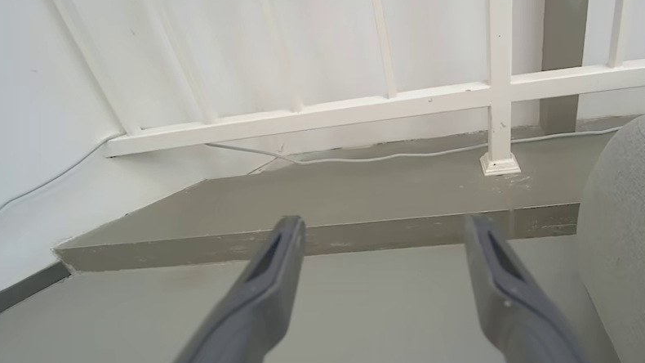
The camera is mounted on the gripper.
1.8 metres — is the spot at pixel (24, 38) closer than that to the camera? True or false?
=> True.
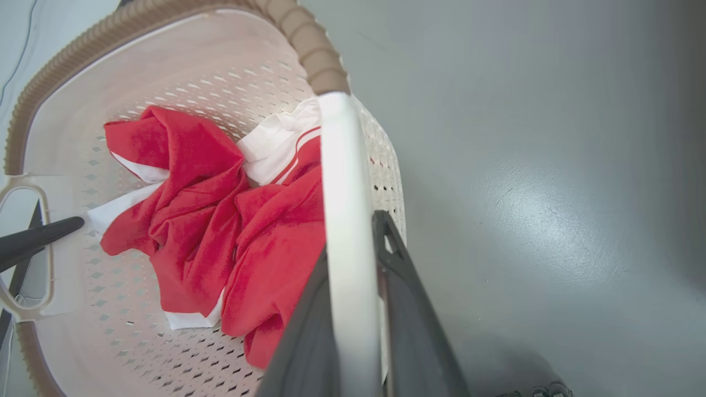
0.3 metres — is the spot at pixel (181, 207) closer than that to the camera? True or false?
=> True.
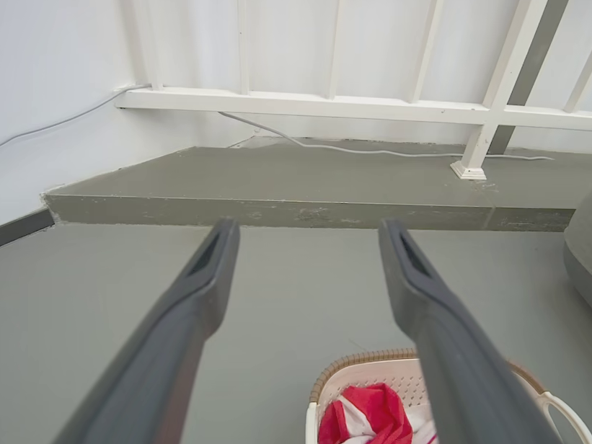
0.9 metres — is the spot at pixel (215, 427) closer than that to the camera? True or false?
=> True.
